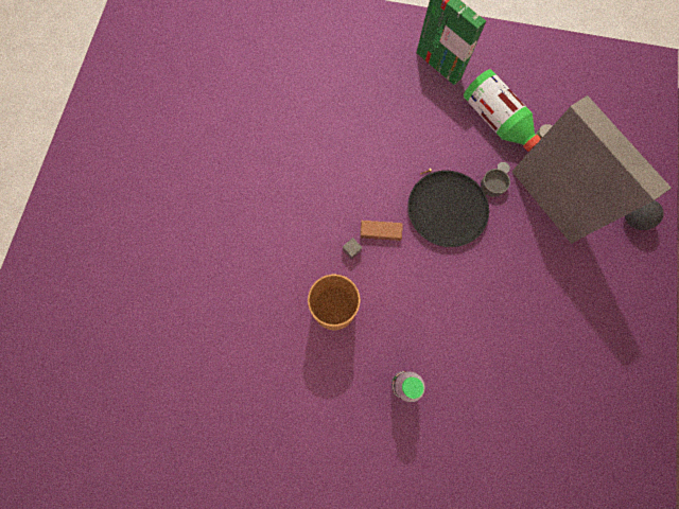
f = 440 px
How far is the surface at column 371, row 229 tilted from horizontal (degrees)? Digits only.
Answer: 1
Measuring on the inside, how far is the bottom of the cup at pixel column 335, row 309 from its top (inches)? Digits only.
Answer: 3.9
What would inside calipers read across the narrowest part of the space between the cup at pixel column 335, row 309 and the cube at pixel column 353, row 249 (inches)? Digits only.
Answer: 2.1
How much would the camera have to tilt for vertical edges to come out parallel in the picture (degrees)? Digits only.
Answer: 76
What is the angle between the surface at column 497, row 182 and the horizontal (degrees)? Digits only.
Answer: 1
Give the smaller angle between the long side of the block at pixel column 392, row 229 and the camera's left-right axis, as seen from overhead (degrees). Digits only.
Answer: 4
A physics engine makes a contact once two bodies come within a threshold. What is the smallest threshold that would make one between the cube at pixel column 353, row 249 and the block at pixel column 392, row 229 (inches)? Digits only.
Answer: 0.6
